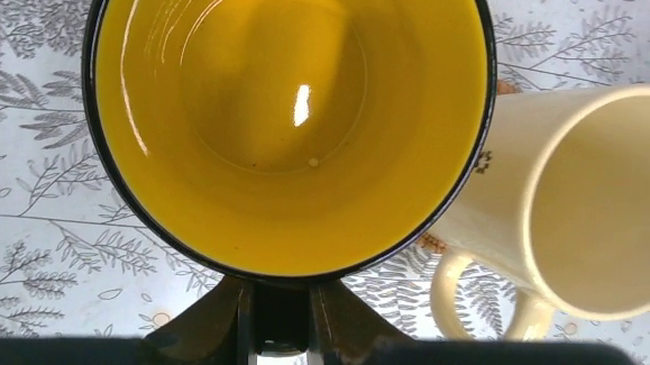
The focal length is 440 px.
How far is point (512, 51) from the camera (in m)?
0.236
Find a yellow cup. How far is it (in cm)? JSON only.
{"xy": [289, 82], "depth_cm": 14.6}
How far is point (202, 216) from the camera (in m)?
0.115
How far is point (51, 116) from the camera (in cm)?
20.3
